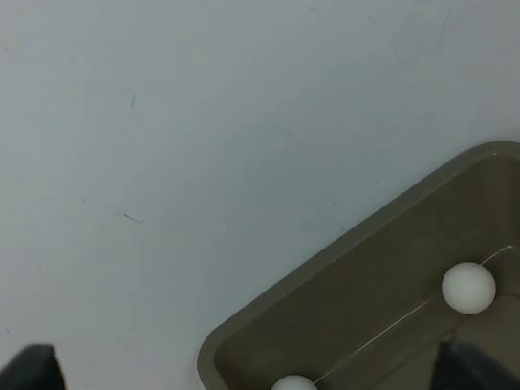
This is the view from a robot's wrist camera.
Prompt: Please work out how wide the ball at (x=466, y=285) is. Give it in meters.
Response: Something like 0.039 m.

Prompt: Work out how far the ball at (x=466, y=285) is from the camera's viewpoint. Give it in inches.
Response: Maybe 26.1 in.

